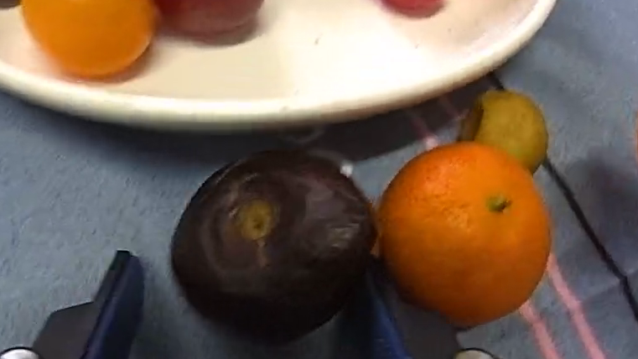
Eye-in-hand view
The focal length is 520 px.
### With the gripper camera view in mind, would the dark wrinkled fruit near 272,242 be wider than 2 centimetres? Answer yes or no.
Yes.

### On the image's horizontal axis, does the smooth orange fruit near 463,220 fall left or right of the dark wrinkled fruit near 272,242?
Right.

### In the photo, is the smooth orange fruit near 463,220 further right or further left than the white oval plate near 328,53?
Right.

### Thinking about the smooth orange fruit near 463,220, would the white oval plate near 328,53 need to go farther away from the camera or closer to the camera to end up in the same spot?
Closer.

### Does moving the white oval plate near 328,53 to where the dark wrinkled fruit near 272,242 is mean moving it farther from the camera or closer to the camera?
Closer.

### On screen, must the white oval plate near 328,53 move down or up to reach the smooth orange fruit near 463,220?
Down.

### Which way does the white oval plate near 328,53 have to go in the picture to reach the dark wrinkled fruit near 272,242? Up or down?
Down.

